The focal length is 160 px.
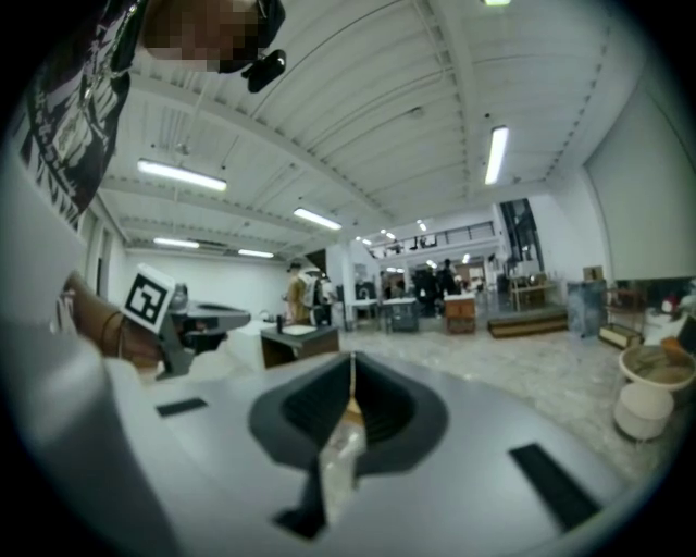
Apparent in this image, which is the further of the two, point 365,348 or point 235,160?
point 365,348

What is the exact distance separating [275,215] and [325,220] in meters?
1.27

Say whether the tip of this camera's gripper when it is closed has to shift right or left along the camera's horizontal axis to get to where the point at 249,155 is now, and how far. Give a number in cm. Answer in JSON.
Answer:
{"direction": "left", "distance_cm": 132.5}

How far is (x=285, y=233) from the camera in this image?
14.859ft

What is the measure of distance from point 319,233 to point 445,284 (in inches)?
146.64

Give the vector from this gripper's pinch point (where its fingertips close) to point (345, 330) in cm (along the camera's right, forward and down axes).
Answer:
(-19.6, 445.0, 156.6)

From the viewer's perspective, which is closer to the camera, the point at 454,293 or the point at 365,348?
the point at 365,348

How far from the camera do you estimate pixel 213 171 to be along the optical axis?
66.97 inches

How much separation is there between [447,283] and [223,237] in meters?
6.22

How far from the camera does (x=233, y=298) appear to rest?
495.8 cm

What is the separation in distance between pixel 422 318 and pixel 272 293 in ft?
17.54

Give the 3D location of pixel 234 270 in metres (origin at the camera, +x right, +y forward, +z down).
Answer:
(-4.212, 5.088, -0.135)

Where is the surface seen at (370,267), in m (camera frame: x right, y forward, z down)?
(0.656, 5.900, -0.257)

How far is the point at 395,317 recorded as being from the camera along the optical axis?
13.118 ft

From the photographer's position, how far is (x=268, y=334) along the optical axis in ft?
5.08

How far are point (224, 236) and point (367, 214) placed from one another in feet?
13.19

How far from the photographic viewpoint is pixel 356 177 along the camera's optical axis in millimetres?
2444

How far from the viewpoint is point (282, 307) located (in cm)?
619.8

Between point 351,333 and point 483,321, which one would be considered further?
point 351,333

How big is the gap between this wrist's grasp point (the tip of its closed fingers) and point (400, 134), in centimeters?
237.6

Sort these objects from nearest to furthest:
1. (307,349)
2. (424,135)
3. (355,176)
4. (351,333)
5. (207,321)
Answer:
(207,321) < (307,349) < (424,135) < (355,176) < (351,333)

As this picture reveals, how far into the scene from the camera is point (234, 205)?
267.3 cm

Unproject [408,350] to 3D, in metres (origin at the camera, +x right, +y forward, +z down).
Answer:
(0.973, 2.600, 1.334)

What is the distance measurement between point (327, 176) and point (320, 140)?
515 millimetres

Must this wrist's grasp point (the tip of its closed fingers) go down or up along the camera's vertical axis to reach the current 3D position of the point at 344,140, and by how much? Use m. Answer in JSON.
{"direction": "up", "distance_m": 1.688}

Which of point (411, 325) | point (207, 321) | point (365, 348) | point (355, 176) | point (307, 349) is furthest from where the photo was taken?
point (411, 325)

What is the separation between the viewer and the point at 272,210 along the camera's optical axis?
316.1 centimetres
